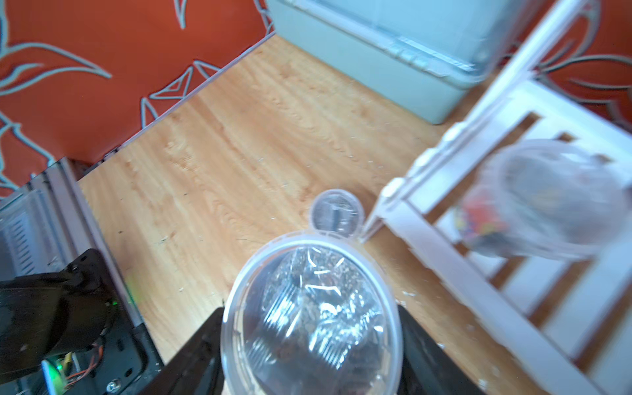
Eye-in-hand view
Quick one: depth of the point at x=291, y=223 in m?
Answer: 0.344
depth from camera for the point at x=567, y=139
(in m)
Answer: 0.216
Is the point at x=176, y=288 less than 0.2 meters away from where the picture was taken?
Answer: No
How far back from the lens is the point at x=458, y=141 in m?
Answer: 0.218
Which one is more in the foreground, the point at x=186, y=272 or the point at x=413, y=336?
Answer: point at x=413, y=336
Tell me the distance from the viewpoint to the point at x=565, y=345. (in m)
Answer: 0.149
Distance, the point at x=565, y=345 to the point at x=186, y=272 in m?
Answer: 0.400
